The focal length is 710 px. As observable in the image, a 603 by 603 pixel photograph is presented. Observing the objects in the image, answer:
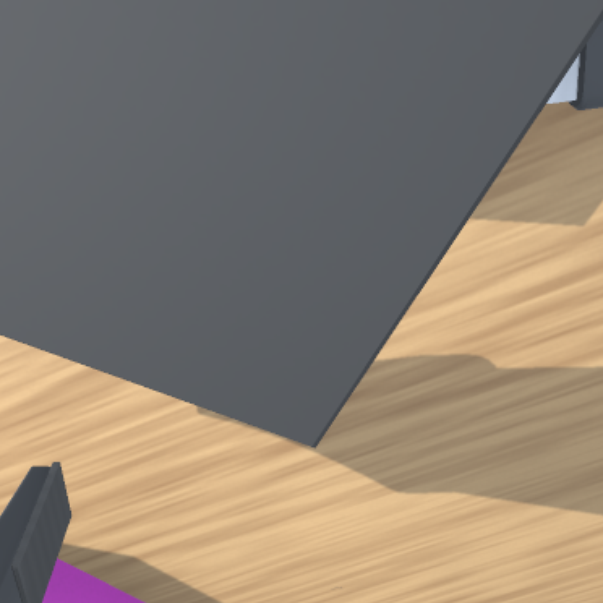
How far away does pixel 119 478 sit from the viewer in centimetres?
15.6

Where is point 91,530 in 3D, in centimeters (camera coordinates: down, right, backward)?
(5.2, -4.8, -16.4)

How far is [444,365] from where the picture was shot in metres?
0.142

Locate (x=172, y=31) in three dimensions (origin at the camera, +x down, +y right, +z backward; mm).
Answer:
(-20, -9, -50)

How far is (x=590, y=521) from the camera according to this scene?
0.167 metres

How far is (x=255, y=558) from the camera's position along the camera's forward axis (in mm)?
171

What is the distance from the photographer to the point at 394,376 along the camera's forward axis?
0.143 meters

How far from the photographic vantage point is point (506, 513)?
165 mm

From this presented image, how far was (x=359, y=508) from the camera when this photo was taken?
0.163m

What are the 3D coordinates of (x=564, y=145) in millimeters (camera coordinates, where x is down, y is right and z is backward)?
(-26, 44, -118)

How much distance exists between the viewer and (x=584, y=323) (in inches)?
5.43

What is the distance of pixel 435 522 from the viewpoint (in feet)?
0.544
